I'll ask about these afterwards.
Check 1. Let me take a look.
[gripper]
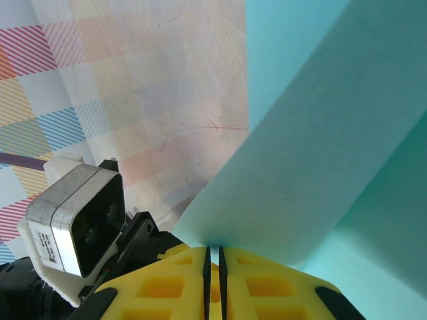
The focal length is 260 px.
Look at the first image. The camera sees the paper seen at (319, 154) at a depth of 2.7 inches.
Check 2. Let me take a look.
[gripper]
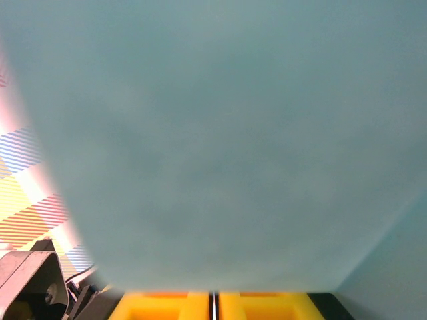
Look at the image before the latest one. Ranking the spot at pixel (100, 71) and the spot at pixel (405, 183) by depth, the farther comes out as the spot at pixel (100, 71).
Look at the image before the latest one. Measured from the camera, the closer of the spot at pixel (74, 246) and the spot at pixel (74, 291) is the spot at pixel (74, 246).
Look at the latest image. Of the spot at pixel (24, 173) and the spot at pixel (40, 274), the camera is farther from the spot at pixel (24, 173).
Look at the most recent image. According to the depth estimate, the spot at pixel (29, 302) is 4.7 inches from the camera.
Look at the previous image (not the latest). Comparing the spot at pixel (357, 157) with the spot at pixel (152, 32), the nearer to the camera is the spot at pixel (357, 157).
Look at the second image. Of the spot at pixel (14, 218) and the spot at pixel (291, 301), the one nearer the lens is the spot at pixel (291, 301).
